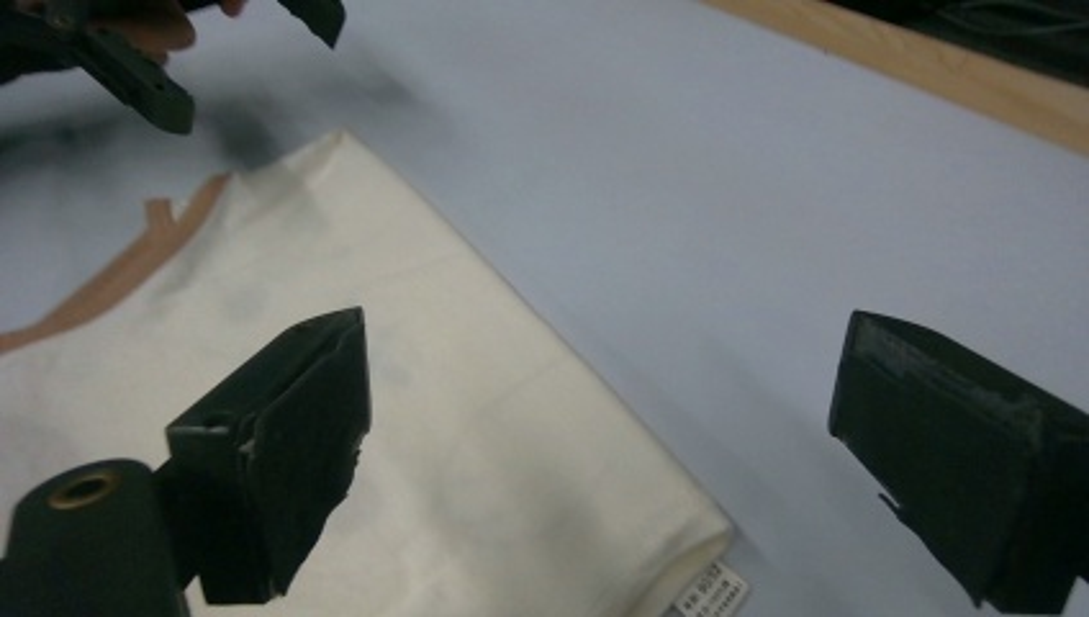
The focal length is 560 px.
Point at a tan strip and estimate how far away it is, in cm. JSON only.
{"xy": [168, 232], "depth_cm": 28.1}
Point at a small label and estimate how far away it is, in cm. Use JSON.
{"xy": [715, 592], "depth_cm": 15.7}
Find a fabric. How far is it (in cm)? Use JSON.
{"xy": [522, 510], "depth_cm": 17.7}
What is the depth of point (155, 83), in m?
0.213
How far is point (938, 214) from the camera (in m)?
0.241
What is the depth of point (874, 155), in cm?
27.0
